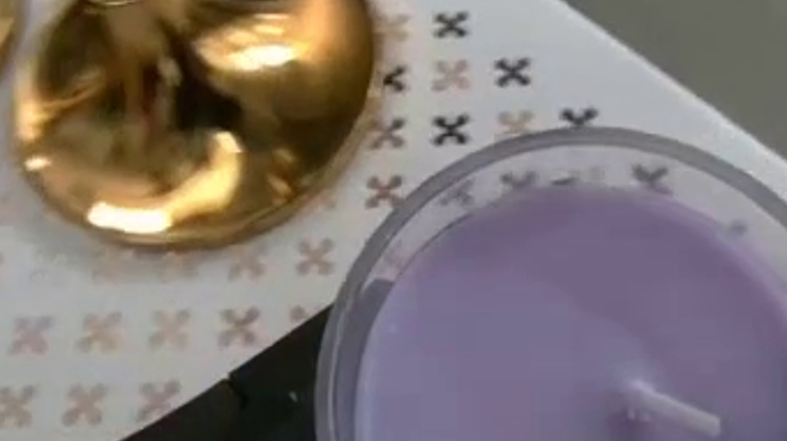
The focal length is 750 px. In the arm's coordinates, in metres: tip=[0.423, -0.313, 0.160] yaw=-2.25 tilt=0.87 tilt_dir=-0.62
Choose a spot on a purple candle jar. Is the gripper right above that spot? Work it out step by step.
Purple candle jar: pixel (610, 423)
Going straight down, the gripper lands at: (576, 311)
Offset right in the picture ≈ 0.001 m
Offset up in the picture ≈ -0.022 m
Picture right, in the arm's axes = (cos(yaw), sin(yaw)) = (cos(-2.25), sin(-2.25)) = (-0.628, -0.778)
Picture up, in the arm's axes = (-sin(yaw), cos(yaw)) = (0.778, -0.628)
Move = offset right · picture right + offset up · picture up = 0.001 · (-0.628, -0.778) + (-0.022) · (0.778, -0.628) = (-0.018, 0.013) m
Goal = tip + move = (0.423, -0.313) + (-0.018, 0.013) = (0.405, -0.300) m
Distance to move = √((-0.018)² + 0.013²) = 0.022 m
Lined up (within 0.02 m)? 0.022 ≥ 0.02, so no
